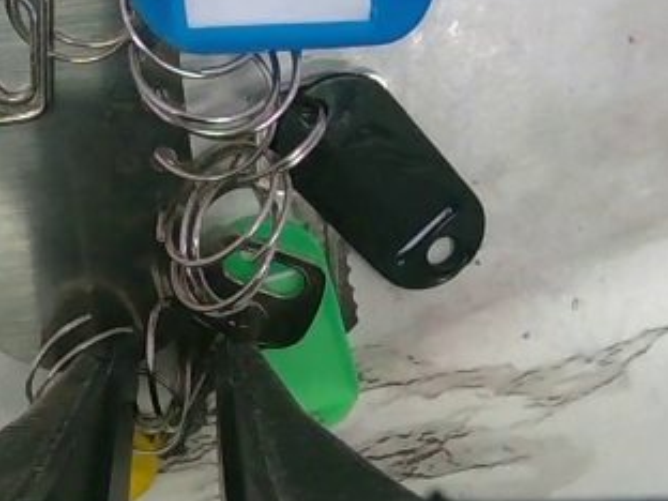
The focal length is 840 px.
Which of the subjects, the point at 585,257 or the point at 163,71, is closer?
the point at 163,71

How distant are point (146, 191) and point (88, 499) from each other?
5.3 cm

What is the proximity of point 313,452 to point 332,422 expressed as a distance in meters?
0.072

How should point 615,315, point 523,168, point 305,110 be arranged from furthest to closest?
point 615,315
point 523,168
point 305,110

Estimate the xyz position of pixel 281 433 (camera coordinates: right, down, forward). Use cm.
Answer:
(-0.6, 2.1, 9.8)

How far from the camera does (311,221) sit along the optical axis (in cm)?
15.1

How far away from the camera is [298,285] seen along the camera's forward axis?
5.93 inches

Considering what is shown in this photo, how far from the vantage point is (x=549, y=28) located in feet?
0.484

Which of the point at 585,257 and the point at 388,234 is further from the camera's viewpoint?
the point at 585,257

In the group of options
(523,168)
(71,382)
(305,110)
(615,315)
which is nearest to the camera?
(71,382)

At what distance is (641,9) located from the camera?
150 millimetres

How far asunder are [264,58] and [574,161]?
62mm

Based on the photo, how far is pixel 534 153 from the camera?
15.8cm

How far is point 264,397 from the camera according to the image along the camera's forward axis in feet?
0.365

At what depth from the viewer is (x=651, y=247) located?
0.174 m

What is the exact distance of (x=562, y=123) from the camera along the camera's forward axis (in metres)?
0.156

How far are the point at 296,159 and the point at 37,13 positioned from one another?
46 mm

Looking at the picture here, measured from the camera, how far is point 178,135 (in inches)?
5.36

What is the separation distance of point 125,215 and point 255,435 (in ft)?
0.186

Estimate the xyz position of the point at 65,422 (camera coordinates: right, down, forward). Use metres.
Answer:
(-0.033, 0.021, 0.100)

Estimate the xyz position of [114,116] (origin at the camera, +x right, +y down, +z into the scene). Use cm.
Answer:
(-3.5, -2.2, 13.2)

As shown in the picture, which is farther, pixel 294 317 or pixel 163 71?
pixel 294 317

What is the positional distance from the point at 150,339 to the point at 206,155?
3.6cm
